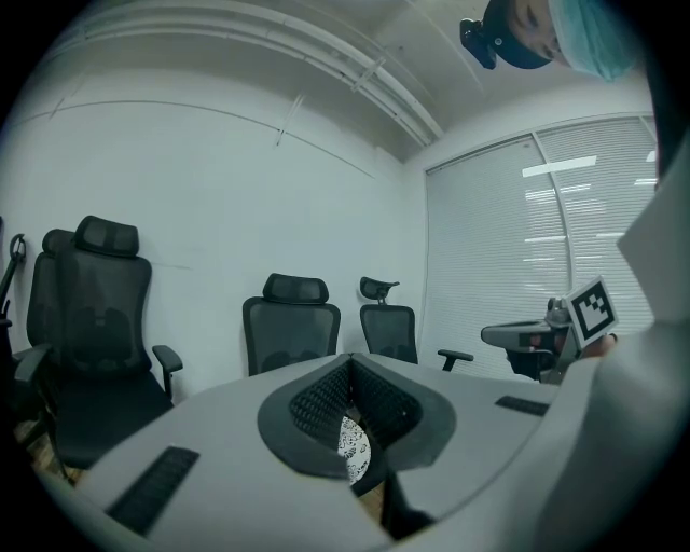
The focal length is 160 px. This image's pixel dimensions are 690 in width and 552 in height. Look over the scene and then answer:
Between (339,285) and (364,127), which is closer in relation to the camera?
(339,285)

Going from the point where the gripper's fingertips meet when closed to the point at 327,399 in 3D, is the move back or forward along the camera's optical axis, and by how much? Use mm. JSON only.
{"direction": "back", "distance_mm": 32}

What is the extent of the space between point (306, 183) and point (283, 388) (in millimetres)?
1201

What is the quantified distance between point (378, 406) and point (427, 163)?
6.439 feet

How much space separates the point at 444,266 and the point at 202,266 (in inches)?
64.40

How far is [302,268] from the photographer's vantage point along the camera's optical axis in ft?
3.299

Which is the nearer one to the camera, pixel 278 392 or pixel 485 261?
pixel 278 392

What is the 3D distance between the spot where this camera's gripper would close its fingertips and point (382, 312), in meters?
1.005

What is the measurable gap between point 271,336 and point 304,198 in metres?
0.863

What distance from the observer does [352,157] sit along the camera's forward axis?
4.106 ft

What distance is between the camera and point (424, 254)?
1357 mm

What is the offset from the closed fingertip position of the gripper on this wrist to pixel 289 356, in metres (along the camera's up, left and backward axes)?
(-0.332, 0.280, -0.593)

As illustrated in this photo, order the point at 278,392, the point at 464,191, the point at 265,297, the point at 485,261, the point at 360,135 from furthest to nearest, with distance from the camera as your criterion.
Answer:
the point at 360,135, the point at 464,191, the point at 485,261, the point at 265,297, the point at 278,392

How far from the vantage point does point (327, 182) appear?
3.650ft

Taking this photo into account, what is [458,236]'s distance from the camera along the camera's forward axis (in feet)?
3.739

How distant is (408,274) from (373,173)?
1.012m

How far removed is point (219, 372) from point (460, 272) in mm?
1730

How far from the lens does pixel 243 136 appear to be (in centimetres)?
75.6

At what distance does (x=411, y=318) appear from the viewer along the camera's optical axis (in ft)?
3.882

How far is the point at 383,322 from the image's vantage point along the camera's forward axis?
103.7cm

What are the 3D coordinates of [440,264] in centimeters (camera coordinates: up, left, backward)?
(8.6, -77.4, -124.6)

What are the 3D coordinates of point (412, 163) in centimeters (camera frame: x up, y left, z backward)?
(125.2, -73.1, -154.8)

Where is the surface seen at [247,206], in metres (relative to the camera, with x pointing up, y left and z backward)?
(0.394, 0.571, -0.814)

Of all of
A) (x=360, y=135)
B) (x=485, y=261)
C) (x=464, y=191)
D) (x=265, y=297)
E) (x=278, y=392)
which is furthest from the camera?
(x=360, y=135)

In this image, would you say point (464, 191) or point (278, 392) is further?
point (464, 191)

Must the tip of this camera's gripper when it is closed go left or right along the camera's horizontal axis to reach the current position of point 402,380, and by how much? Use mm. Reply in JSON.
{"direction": "right", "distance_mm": 20}

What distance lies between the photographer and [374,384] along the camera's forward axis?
8.0 cm
